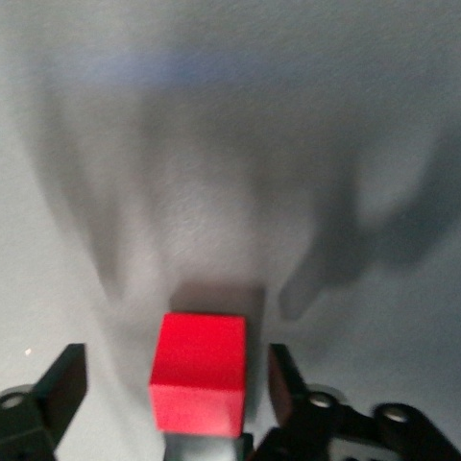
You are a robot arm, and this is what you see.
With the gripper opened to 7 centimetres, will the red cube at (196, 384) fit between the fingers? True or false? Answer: true
